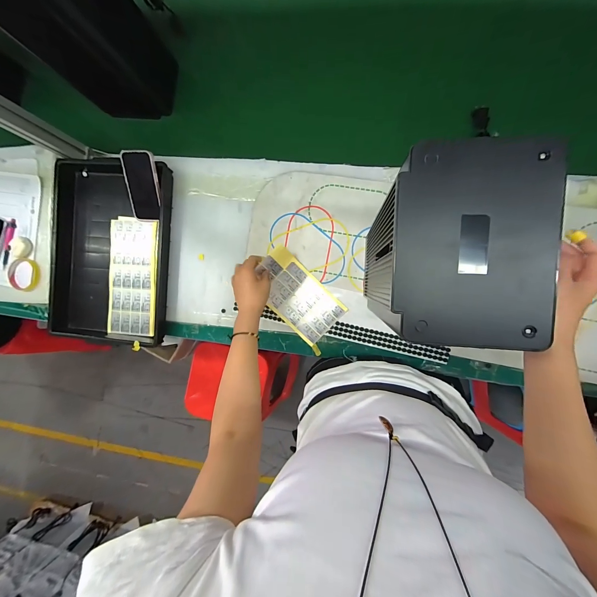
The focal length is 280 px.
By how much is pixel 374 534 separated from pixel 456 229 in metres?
0.255

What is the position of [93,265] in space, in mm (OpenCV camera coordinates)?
(-528, -84, 725)

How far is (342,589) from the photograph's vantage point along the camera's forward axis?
6.60 inches

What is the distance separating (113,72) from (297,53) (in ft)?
1.608

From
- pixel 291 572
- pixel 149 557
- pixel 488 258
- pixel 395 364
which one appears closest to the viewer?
pixel 291 572

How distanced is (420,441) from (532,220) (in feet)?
0.799

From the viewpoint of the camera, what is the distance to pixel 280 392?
1.220 meters

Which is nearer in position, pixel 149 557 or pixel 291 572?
pixel 291 572

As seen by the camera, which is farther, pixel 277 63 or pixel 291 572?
pixel 277 63

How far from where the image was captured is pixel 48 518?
1.404 m

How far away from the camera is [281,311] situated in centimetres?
64.3

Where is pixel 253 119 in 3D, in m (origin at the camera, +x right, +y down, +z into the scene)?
(-0.139, -0.550, 0.863)

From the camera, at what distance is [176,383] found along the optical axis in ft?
5.107

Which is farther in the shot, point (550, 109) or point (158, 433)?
point (158, 433)

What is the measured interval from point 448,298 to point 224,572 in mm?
275

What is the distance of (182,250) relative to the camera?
0.675 meters

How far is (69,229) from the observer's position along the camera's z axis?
69.8 cm

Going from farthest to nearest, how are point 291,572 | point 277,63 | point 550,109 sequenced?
1. point 550,109
2. point 277,63
3. point 291,572

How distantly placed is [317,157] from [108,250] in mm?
718

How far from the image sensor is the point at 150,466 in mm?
1528

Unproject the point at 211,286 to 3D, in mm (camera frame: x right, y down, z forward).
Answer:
(-209, -30, 675)

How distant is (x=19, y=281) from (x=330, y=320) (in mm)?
820

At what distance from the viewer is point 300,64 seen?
81.0cm
